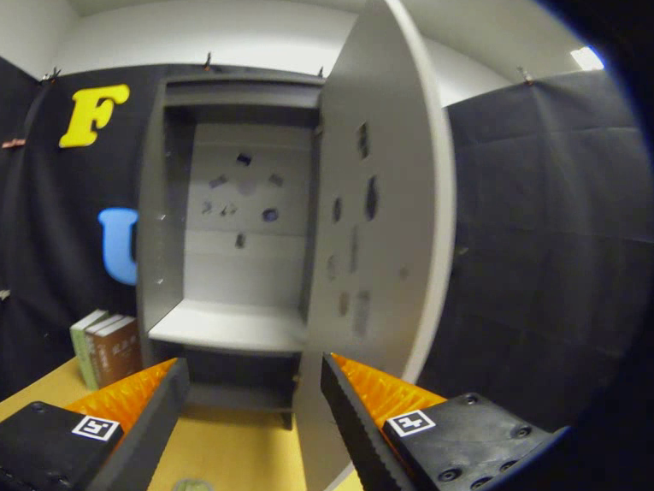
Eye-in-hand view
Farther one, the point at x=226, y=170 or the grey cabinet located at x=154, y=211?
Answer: the point at x=226, y=170
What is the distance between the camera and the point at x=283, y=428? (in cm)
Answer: Looks like 54.0 centimeters.
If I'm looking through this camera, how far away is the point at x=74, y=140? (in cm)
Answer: It's roughly 56.5 centimeters from the lens.
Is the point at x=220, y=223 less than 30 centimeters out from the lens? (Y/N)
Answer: N
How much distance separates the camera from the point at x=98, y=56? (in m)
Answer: Roughly 0.576 meters from the viewpoint.
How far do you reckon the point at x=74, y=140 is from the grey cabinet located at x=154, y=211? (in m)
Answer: About 0.570 meters.
